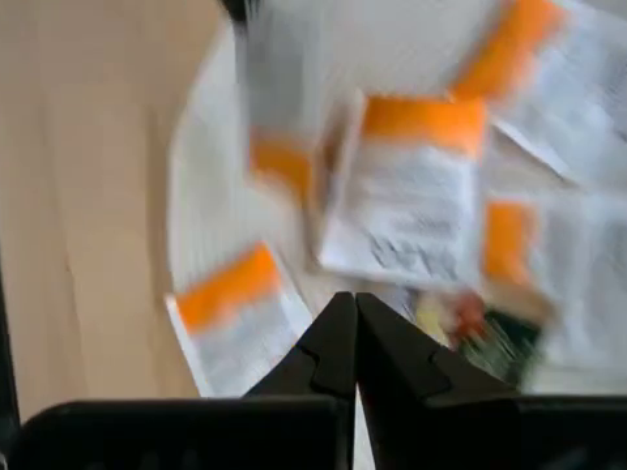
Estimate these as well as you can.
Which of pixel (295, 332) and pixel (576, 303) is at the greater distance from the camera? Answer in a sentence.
Ranking pixel (295, 332) and pixel (576, 303) by depth, the farther comes out as pixel (295, 332).
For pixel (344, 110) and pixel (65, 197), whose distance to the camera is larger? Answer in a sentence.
Depth comparison of pixel (344, 110) and pixel (65, 197): the farther is pixel (65, 197).
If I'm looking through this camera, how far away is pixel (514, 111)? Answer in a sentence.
The z-distance from the camera to pixel (514, 111) is 18.0 centimetres.
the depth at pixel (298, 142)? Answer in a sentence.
From where the picture was taken, pixel (298, 142) is about 20.6 centimetres away.
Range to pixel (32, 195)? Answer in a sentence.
In camera coordinates, pixel (32, 195) has a depth of 25.4 centimetres.
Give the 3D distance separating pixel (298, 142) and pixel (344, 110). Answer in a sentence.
As the crow flies, pixel (298, 142) to pixel (344, 110) is 2.7 centimetres.
